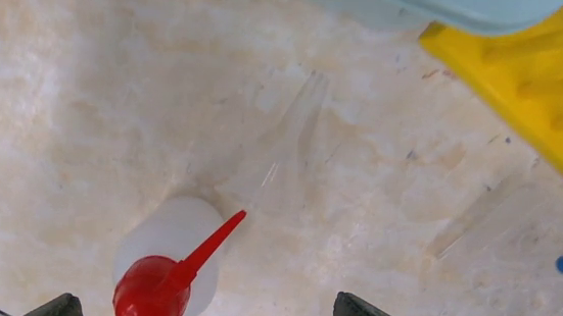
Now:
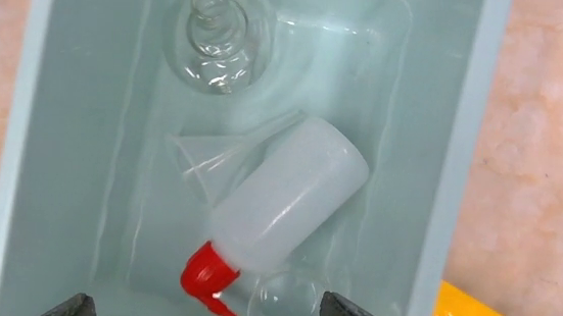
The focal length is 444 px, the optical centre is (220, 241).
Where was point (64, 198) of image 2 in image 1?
out of view
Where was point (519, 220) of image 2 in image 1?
out of view
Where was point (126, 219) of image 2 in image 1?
out of view
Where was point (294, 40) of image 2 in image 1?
out of view
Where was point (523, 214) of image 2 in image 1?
out of view
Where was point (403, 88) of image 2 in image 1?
out of view
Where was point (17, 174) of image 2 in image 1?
out of view
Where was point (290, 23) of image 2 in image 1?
out of view
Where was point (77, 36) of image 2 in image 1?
out of view
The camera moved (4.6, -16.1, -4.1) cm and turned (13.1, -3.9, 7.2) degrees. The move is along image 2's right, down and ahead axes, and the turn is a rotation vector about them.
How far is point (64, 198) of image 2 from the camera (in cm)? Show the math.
Same point in image 1: out of view, so can't triangulate
Depth by eye ≈ 25.9 cm
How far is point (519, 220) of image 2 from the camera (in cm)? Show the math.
Same point in image 1: out of view, so can't triangulate
Depth by eye ≈ 32.4 cm
